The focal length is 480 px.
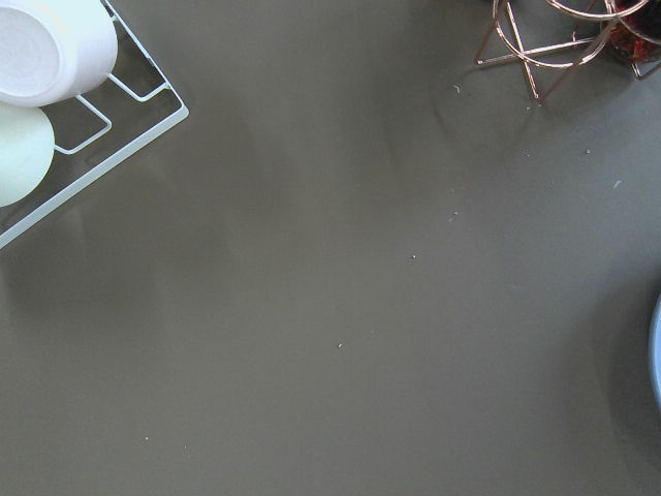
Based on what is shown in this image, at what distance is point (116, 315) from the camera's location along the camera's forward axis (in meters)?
0.38

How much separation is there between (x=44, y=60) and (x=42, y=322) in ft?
0.72

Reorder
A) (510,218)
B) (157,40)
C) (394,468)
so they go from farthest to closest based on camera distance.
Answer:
(157,40), (510,218), (394,468)

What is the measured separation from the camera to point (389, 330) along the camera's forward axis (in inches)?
14.81

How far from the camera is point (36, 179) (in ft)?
1.02

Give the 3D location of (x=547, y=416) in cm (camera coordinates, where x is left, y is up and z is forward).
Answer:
(-16.5, -12.6, 36.5)

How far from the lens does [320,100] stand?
0.40 meters

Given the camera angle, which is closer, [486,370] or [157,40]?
[486,370]

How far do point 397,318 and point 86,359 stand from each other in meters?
0.25

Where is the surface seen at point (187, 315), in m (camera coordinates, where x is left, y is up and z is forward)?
(0.114, -0.051, 0.381)

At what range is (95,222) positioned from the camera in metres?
0.39

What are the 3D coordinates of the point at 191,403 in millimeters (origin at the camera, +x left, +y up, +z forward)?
(108, -118, 371)

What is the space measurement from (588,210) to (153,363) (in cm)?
36.7

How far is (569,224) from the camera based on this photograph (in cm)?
38.5

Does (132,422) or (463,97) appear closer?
(132,422)

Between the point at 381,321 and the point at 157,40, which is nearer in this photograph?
the point at 381,321

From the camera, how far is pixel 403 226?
0.39 m

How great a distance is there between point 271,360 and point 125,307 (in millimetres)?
124

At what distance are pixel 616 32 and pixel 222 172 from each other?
0.34 metres

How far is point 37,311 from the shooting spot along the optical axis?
384 mm

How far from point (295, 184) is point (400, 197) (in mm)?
86

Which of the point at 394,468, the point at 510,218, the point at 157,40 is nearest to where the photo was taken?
the point at 394,468

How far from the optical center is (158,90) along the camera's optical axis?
1.314ft
